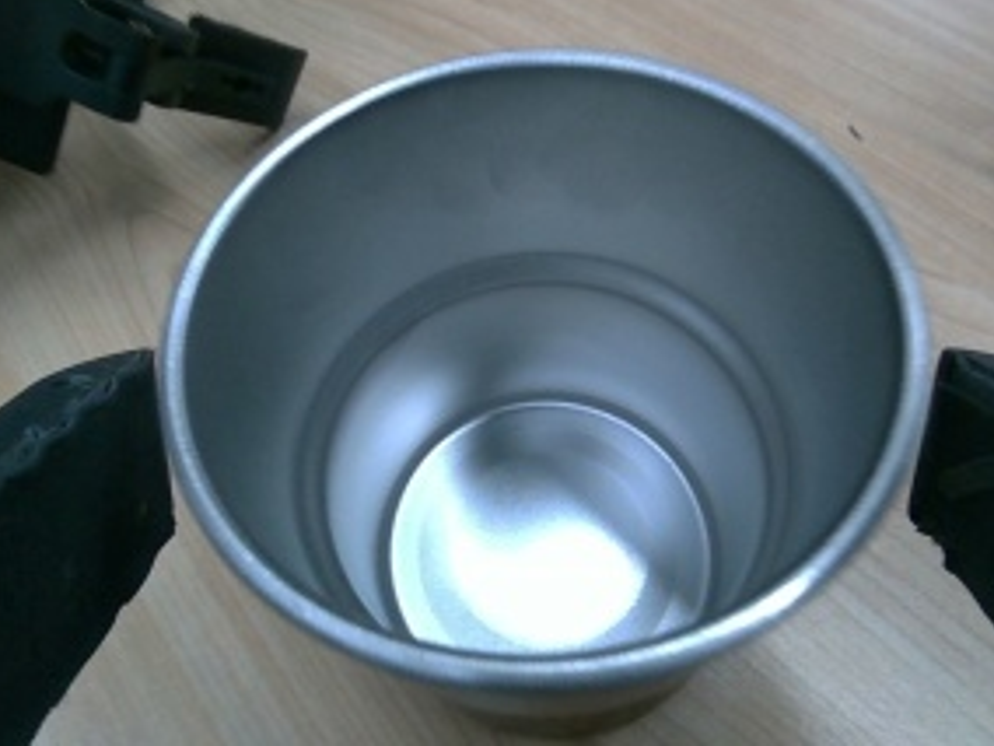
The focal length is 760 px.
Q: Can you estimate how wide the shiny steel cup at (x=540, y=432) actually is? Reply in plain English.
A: Close to 7.6 cm.
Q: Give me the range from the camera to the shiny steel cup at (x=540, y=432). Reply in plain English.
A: It's roughly 15.3 cm from the lens.
